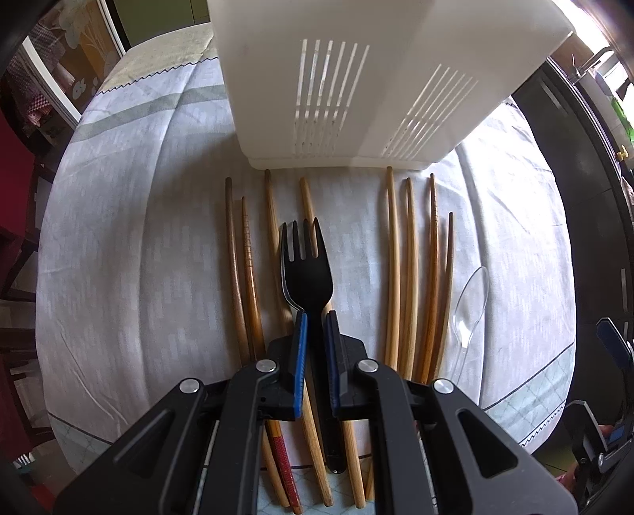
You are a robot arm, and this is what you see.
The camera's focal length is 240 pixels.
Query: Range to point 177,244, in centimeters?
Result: Maybe 13.4 centimeters.
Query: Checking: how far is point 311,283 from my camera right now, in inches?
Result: Roughly 5.1 inches.
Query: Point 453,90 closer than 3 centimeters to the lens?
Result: No
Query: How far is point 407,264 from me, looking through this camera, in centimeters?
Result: 14.8 centimeters, roughly.
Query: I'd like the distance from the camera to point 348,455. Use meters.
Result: Looks like 0.113 meters.
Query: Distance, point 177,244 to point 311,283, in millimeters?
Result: About 86 millimeters apart.
